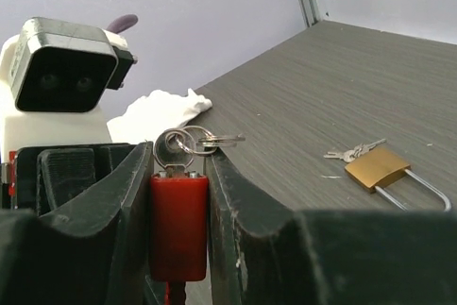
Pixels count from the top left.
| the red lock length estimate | 3 cm. |
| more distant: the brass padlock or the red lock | The brass padlock. |
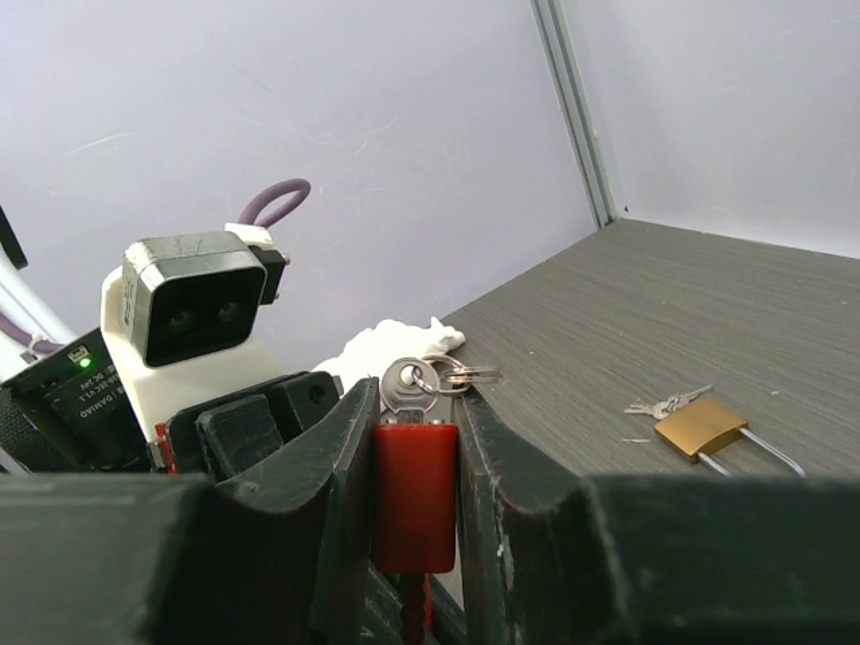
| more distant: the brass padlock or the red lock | The brass padlock. |
